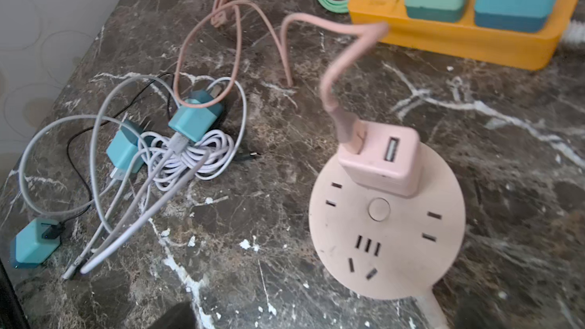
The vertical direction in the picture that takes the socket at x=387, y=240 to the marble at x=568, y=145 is up.
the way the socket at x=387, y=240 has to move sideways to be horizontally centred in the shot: left.
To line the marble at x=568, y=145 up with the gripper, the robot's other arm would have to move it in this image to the left.
